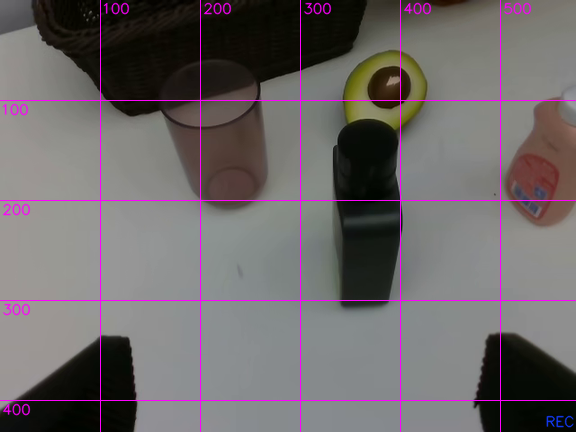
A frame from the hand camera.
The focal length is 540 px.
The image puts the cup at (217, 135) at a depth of thirty-five centimetres.
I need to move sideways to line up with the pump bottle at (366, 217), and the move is four centimetres right.
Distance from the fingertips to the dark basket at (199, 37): thirty-eight centimetres.
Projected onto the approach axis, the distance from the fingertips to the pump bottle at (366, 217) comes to seventeen centimetres.
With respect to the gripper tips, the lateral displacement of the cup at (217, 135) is five centimetres left.
